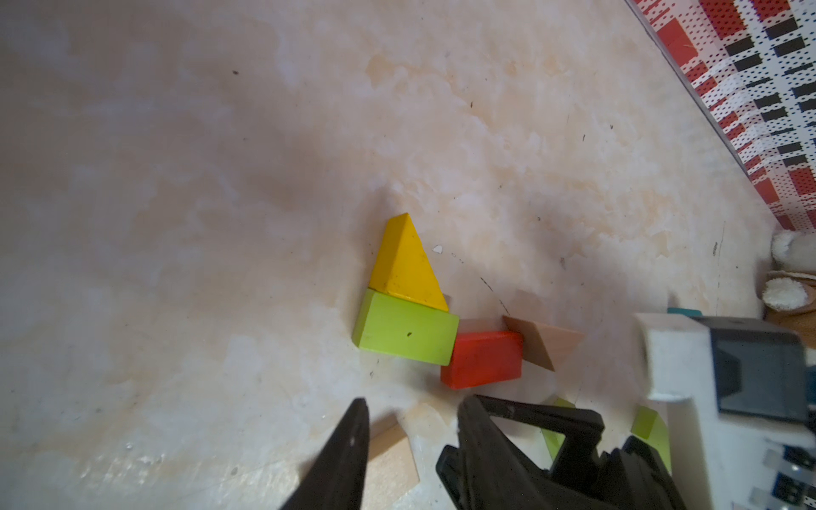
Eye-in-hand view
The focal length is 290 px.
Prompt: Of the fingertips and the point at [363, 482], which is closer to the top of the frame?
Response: The fingertips.

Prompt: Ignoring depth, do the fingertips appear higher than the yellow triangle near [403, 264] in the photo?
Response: No.

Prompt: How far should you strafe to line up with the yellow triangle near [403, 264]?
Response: Left by 0.004 m.

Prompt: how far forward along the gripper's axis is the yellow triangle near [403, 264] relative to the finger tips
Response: 0.068 m.

